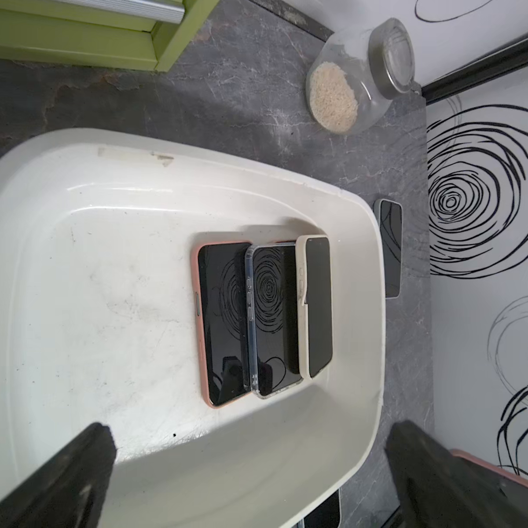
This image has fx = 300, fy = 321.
Q: What's the left-right separation from the fingertips to the phone at (215, 259)?
A: Left by 3.2 cm
Q: Give the along-axis distance from the fingertip plane to the phone at (215, 259).
A: 19.2 cm
